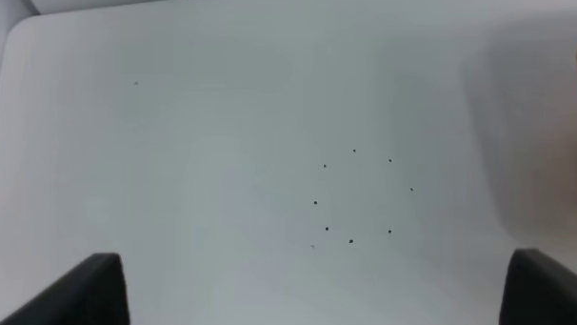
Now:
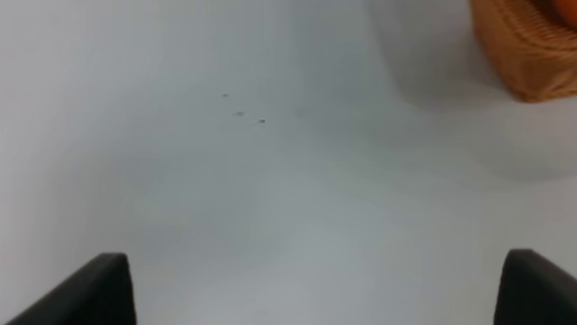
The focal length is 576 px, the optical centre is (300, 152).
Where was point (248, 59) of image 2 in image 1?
[333, 157]
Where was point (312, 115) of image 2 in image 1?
[404, 241]
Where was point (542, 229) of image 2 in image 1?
out of view
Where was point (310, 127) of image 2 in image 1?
[402, 256]
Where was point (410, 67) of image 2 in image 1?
[512, 185]
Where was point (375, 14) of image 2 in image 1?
[474, 106]
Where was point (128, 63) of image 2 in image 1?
[206, 152]
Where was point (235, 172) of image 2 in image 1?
[323, 309]
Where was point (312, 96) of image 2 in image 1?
[404, 215]
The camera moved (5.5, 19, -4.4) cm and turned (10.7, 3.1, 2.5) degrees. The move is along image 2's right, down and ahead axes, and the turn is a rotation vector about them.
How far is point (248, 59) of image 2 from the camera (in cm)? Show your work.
In image 1: (333, 157)
Lens distortion: small
With the camera's turn undone = (333, 157) rotated by (-10.7, -3.1, -2.5) degrees = (305, 265)
Disparity in y = 265 − 59 = 206 px
Pixels from centre = 265 − 152 = 113 px
Depth = (focal length × move down − pixels from centre × move ahead) ÷ disparity = (576 × 19 − 113 × (-4.4)) ÷ 206 = (10944 − (-497.2)) ÷ 206 = 11441.2 ÷ 206 = 55.5 cm
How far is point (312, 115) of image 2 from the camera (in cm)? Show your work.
In image 1: (404, 241)
Lens distortion: small
With the camera's turn undone = (404, 241) rotated by (-10.7, -3.1, -2.5) degrees = (382, 350)
Disparity in y = 350 − 115 = 235 px
Pixels from centre = 350 − 152 = 198 px
Depth = (focal length × move down − pixels from centre × move ahead) ÷ disparity = (576 × 19 − 198 × (-4.4)) ÷ 235 = (10944 − (-871.2)) ÷ 235 = 11815.2 ÷ 235 = 50.3 cm
